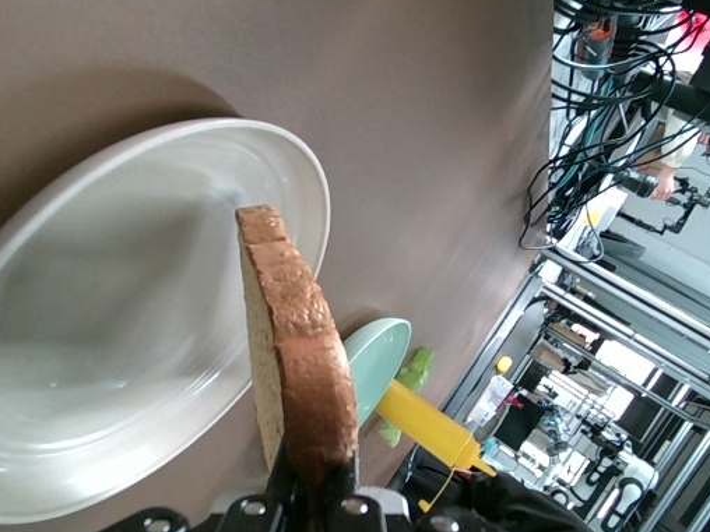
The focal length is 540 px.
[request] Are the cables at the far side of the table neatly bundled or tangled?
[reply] They are tangled.
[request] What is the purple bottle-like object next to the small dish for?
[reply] It's yellow, not purple.
[request] Distance of the point at pixel [298, 352] from the lens (mm)?
[reply] 137
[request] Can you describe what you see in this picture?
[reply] My gripper is holding a slice of bread, which may be a toy, near a large whitish plate on a brownish table, with a mint green dish, a yellow bottle-like object, tangled cables and a cluttered lab beyond.
